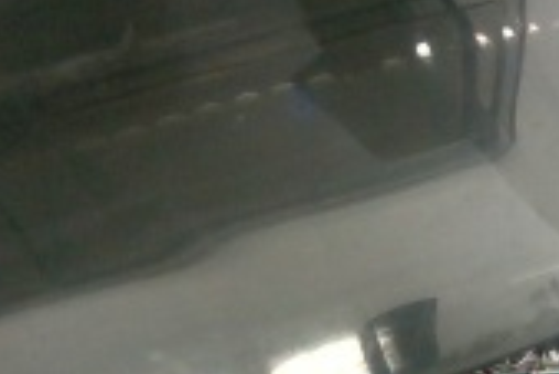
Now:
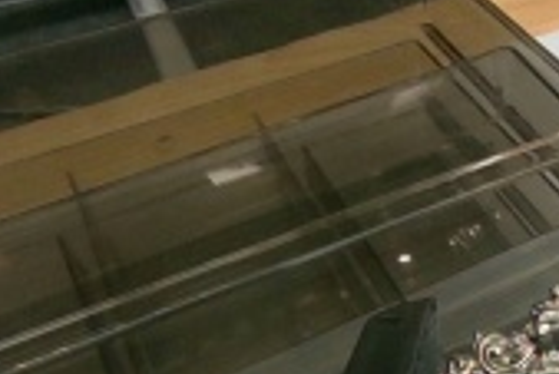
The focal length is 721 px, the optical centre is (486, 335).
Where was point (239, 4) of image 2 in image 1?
out of view
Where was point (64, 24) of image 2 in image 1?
out of view
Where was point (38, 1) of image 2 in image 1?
out of view
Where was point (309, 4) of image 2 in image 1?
out of view
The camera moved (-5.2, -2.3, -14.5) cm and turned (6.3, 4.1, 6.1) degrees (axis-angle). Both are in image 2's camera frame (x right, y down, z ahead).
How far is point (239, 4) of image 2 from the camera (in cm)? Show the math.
Same point in image 1: out of view, so can't triangulate
Depth by eye ≈ 25.0 cm
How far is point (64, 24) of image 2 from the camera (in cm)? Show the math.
Same point in image 1: out of view, so can't triangulate
Depth by eye ≈ 145.1 cm
